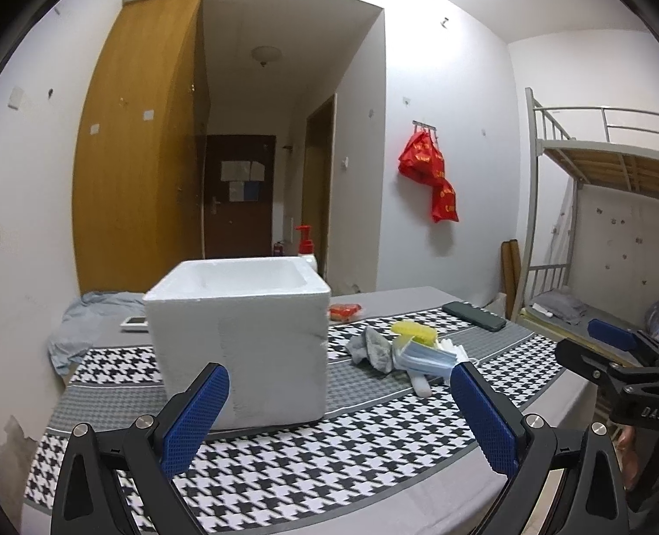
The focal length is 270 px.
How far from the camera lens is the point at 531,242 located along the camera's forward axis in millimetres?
1206

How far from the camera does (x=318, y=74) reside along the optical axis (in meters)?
2.448

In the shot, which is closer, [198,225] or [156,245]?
[156,245]

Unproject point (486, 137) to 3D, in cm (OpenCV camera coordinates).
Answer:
(127.3, -109.7, 175.1)

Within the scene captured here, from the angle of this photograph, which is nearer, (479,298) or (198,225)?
(479,298)

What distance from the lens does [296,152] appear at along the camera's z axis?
3.225 meters

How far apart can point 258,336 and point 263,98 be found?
4008mm

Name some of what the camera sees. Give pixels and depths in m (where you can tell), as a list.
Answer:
- houndstooth tablecloth [337,453]: 0.227 m
- grey cloth [372,349]: 0.398 m
- grey garment [88,327]
- white foam box [241,331]: 0.225 m
- yellow sponge [413,331]: 0.380 m

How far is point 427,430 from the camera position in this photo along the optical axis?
0.254 m

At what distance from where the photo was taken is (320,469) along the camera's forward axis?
0.206m

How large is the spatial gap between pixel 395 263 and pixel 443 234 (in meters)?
0.449

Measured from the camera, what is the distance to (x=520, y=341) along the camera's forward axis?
0.452 m

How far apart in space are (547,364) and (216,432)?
0.549 m

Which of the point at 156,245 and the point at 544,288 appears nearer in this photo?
the point at 156,245

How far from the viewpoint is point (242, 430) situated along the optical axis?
0.250 metres

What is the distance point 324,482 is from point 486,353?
0.378m

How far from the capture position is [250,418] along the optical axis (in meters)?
0.249

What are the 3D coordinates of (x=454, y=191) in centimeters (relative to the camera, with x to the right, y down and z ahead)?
(83.1, -52.4, 161.9)
